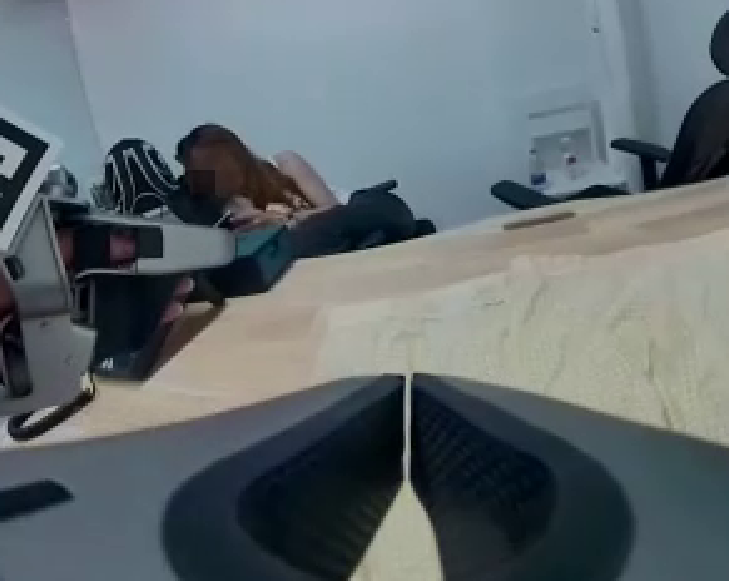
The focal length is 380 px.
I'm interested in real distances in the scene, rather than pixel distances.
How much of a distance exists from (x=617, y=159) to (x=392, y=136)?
1140 millimetres

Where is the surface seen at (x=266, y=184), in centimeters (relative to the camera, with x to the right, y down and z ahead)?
(-32.8, -34.0, 120.2)

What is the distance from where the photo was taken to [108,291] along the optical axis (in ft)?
0.703

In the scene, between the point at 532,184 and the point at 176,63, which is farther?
the point at 176,63

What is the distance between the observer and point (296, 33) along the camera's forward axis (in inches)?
66.93

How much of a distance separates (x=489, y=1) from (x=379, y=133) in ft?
2.971

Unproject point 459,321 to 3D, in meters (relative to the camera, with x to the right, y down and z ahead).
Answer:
(0.097, 0.034, 0.389)

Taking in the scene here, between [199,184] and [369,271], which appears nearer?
[369,271]

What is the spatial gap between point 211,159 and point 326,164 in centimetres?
98.0

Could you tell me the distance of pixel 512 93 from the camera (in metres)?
1.615

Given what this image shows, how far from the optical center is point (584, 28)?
1353 millimetres

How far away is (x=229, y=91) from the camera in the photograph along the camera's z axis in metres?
1.924

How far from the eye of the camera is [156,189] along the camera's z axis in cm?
180.7

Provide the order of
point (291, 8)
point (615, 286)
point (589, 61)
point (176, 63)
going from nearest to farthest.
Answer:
1. point (615, 286)
2. point (589, 61)
3. point (291, 8)
4. point (176, 63)

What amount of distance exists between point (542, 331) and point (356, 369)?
6.93 inches

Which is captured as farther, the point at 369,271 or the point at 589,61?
the point at 589,61

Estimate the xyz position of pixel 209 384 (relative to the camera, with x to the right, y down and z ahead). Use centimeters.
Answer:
(-16.8, 10.6, 41.5)

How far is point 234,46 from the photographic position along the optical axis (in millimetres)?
1795

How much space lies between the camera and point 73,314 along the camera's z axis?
0.197m

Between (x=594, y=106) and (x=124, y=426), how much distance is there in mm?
2076

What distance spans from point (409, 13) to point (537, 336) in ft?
6.116

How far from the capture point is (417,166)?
1.923 meters

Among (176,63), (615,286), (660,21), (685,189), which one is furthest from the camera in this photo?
(176,63)
